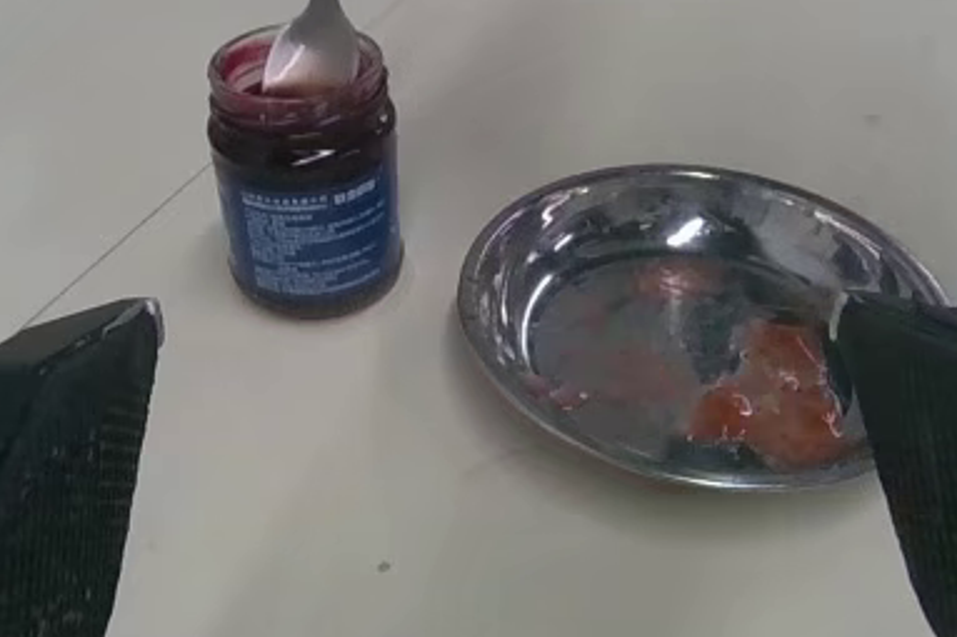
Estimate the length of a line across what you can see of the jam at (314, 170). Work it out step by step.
Actual size ≈ 5.2 cm
Edges: (215, 176), (393, 166)
Size in the image = √((393 − 215)² + (176 − 166)²) = 178 px
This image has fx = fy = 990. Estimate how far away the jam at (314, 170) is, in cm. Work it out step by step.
Distance from the camera = focal length × actual size ÷ size in the image = 990 × 5.2 ÷ 178 = 28.9 cm
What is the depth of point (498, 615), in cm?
22.9
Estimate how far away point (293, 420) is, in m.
0.280
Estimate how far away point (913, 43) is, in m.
0.454
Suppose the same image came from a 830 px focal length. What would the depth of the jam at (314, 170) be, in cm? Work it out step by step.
Distance from the camera = focal length × actual size ÷ size in the image = 830 × 5.2 ÷ 178 = 24.2 cm
